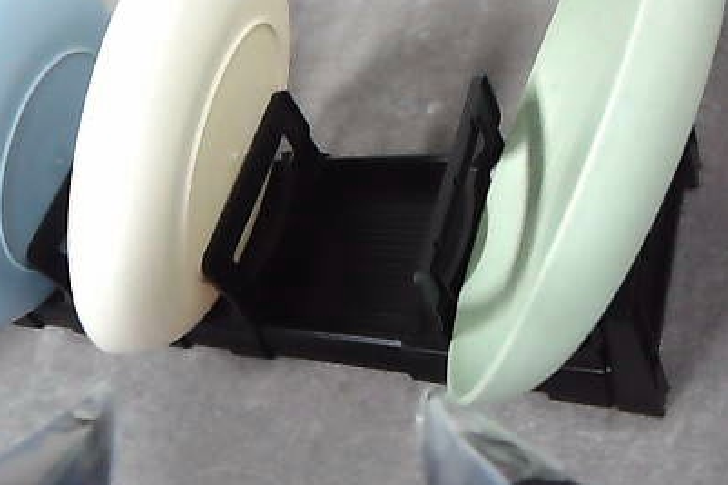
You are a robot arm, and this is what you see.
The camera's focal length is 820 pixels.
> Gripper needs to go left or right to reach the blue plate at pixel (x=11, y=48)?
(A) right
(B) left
B
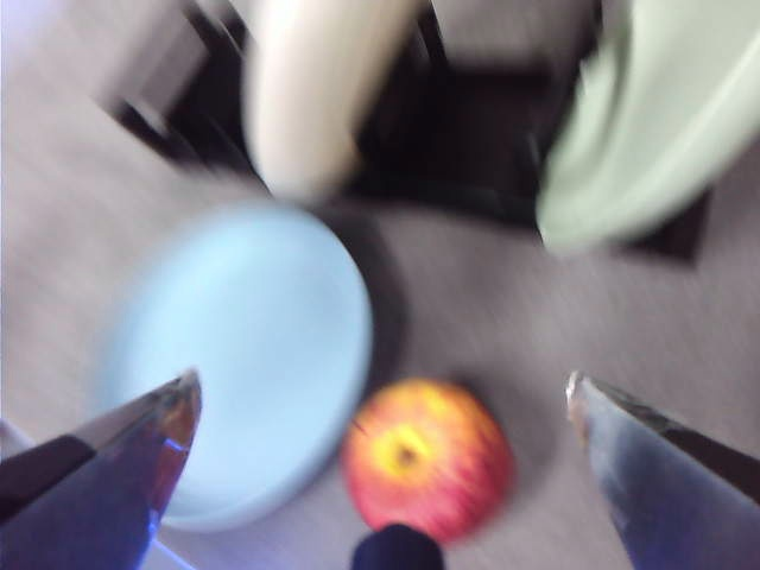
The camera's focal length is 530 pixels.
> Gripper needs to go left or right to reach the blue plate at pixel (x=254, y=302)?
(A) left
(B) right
A
